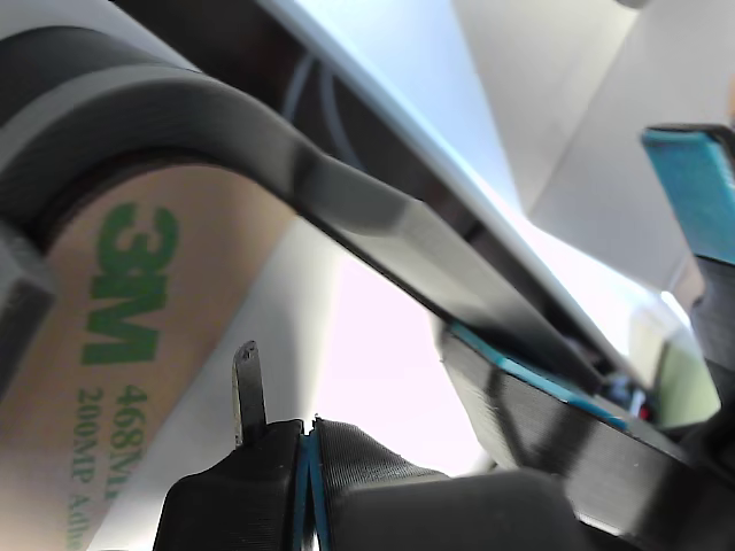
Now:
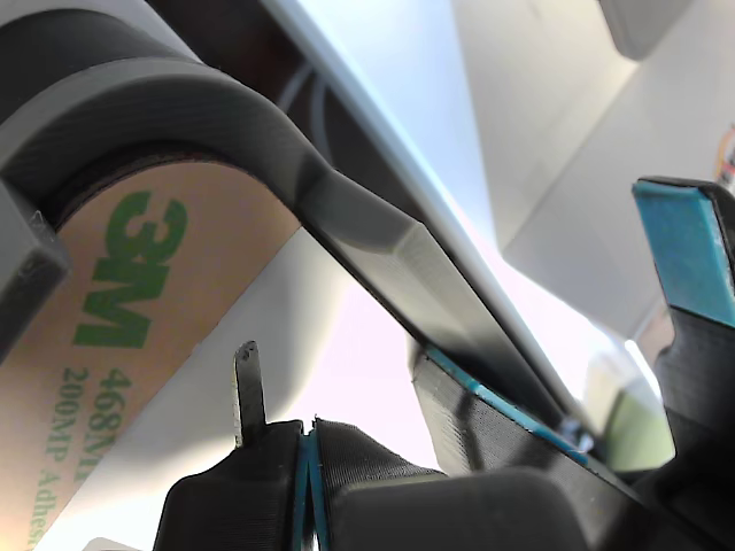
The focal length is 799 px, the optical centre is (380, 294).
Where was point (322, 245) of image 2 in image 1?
[326, 233]
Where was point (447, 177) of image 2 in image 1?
[462, 147]
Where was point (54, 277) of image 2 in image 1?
[44, 303]
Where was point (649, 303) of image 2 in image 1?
[679, 253]
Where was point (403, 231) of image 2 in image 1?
[402, 210]
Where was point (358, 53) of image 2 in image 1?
[355, 33]
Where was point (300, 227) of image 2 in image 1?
[300, 218]
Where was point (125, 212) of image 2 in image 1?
[115, 227]
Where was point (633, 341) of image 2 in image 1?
[669, 292]
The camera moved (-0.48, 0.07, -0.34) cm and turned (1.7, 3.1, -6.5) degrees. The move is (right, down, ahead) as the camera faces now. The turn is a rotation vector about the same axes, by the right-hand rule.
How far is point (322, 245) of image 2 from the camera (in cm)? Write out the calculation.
Match in image 1: (326, 233)
Lens distortion: small
Without the rotation = (326, 233) rotated by (-1.7, -3.1, 6.5) degrees = (289, 248)
Shift in x = 289 - 322 = -33 px
Pixels from centre = 289 - 380 = -91 px
Depth = (focal length × move right - pixels from centre × move ahead) / shift = (799 × (-0.48) - (-91) × (-0.34)) / (-33) = (-383.52 - 30.94) / (-33) = -414.46 / (-33) = 12.6 cm
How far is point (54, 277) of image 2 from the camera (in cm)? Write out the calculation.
Match in image 1: (44, 303)
Lens distortion: too large to triangulate
Estimated depth ≈ 7.8 cm
